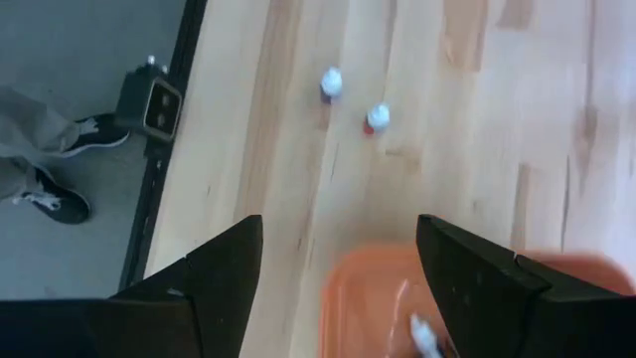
[request] Give me the fingertip distance to the small bottle at pixel (332, 79).
[reply] Around 18.2 cm, I'd say.
